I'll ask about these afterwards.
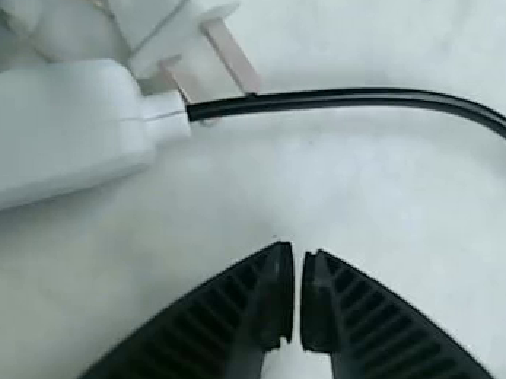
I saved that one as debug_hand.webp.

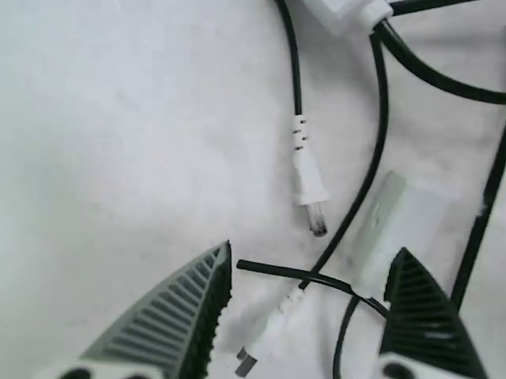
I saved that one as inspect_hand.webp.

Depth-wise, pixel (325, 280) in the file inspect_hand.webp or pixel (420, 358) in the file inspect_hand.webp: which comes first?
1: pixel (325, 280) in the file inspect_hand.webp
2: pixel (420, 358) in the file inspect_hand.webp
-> 2
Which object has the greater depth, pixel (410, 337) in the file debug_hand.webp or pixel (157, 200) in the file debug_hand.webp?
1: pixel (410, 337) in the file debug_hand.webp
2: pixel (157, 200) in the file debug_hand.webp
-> 2
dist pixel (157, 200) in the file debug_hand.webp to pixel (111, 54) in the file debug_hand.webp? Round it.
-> 0.03 meters
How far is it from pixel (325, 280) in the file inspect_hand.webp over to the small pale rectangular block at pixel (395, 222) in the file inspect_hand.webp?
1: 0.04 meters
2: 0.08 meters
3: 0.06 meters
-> 1
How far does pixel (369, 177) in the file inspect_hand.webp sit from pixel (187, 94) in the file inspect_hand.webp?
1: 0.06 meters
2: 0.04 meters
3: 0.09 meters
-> 3
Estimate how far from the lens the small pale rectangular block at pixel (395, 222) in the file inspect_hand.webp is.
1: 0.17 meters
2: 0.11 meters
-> 1
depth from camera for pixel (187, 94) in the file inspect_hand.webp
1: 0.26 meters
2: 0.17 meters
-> 2
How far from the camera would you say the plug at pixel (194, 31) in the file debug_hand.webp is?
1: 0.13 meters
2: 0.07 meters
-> 1
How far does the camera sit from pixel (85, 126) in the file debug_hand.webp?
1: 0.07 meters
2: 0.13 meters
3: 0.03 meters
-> 2
